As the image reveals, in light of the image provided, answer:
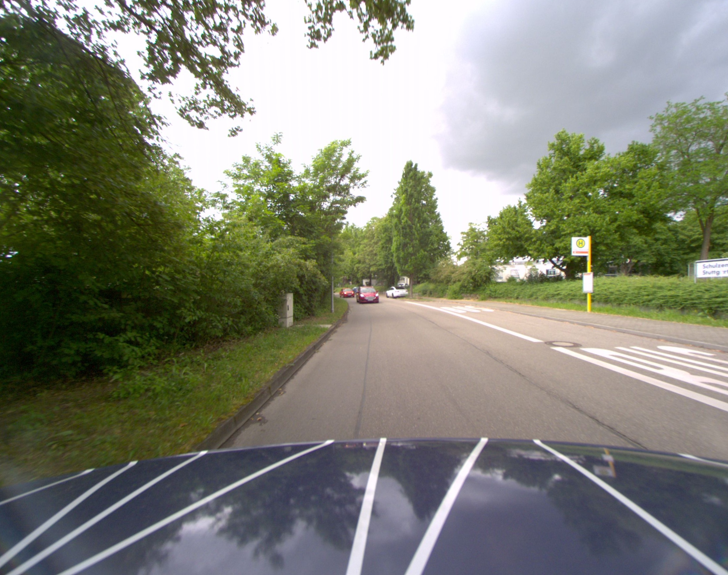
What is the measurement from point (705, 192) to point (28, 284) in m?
26.3

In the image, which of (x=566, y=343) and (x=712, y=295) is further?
(x=712, y=295)

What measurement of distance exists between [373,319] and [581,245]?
10.1m

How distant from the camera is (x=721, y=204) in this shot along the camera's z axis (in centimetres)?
1479

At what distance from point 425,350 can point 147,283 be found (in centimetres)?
633

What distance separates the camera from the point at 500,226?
21.5 meters

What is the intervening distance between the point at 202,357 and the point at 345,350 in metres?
3.32

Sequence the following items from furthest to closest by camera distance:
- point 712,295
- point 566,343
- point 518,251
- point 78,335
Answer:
point 518,251 > point 712,295 > point 566,343 > point 78,335

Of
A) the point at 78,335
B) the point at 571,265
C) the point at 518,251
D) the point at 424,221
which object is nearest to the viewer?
the point at 78,335

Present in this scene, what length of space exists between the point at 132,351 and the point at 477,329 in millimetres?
9936

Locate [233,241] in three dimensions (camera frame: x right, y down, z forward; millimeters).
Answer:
(-2459, -869, 5870)

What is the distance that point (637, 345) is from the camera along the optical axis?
23.2ft

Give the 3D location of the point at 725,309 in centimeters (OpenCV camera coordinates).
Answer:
(1106, 68, 837)

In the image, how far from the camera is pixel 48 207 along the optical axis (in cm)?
374

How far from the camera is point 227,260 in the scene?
21.4 feet

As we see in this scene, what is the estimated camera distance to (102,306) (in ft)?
18.9

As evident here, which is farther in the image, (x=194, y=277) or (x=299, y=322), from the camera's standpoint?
(x=299, y=322)

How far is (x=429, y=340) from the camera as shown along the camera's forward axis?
358 inches

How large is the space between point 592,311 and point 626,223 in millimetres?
6709

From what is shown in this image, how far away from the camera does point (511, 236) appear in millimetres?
19707

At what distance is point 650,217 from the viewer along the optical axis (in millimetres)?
17820

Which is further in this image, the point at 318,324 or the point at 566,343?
the point at 318,324

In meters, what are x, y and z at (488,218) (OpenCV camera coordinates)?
(10.55, -5.79, 24.53)
